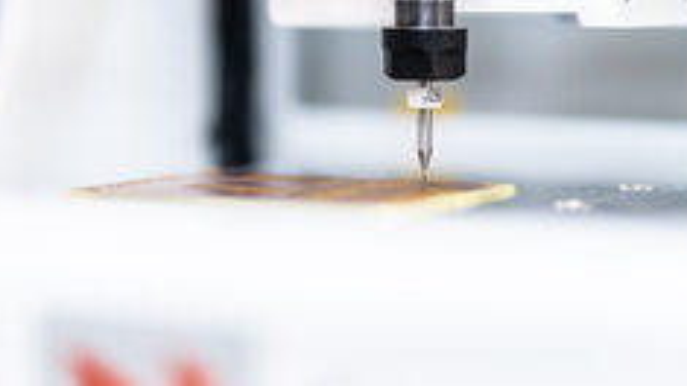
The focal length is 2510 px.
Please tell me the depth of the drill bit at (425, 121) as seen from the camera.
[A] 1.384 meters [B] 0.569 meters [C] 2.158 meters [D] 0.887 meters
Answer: B
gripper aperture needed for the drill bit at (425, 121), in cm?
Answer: 0.3 centimeters.
